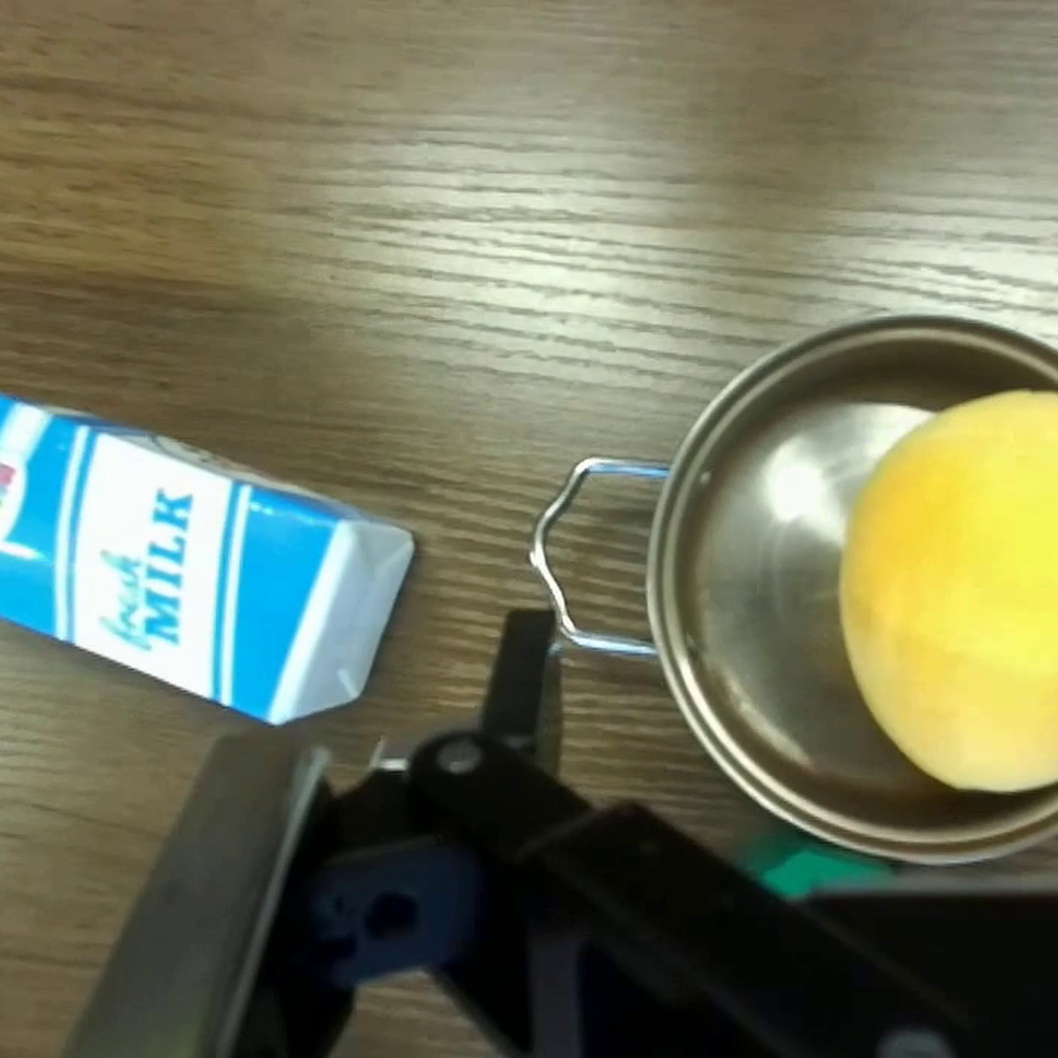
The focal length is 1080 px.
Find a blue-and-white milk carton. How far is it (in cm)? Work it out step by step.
Pixel: (65, 519)
Opposite edges: (62, 640), (142, 431)
Size in pixels = √((142 - 62)² + (640 - 431)²) = 224 px
Real size ≈ 4.0 cm
Distance from the camera = focal length · real size / size in pixels = 1080 · 4.0 / 224 = 19.3 cm
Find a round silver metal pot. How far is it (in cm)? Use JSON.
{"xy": [803, 747], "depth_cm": 20.7}
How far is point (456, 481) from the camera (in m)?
0.236
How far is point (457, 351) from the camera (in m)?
0.238
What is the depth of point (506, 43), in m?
0.245
